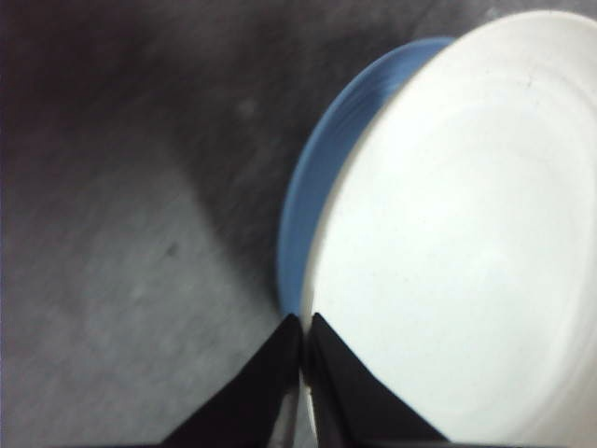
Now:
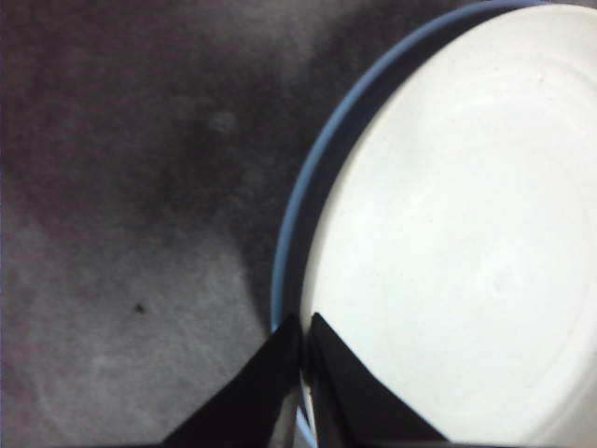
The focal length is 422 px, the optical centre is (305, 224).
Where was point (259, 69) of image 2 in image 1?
[273, 70]
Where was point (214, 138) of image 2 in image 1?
[236, 120]
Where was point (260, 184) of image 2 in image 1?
[268, 160]
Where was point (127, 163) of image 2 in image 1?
[169, 133]
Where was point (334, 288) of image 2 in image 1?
moved
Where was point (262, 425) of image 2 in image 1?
on the gripper
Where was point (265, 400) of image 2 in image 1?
on the gripper
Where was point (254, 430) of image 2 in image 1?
on the gripper
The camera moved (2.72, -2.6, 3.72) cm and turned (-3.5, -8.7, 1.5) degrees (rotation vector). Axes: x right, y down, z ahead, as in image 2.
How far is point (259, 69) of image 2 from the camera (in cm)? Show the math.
Same point in image 1: (273, 70)
Lens distortion: small
Corrected for the turn = (273, 70) rotated by (3.5, 8.7, -1.5) degrees = (333, 40)
Shift in x = 333 - 259 = 74 px
Pixels from centre = 333 - 305 = 28 px
Depth = (focal length × move right - pixels from centre × move ahead) / shift = (422 × 2.72 - 28 × 3.72) / 74 = (1147.84 - 104.16) / 74 = 1043.68 / 74 = 14.1 cm
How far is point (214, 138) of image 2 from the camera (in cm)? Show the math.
Same point in image 1: (236, 120)
Lens distortion: small
Corrected for the turn = (236, 120) rotated by (3.5, 8.7, -1.5) degrees = (297, 95)
Shift in x = 297 - 214 = 83 px
Pixels from centre = 297 - 305 = -8 px
Depth = (focal length × move right - pixels from centre × move ahead) / shift = (422 × 2.72 - (-8) × 3.72) / 83 = (1147.84 - (-29.76)) / 83 = 1177.6 / 83 = 14.2 cm
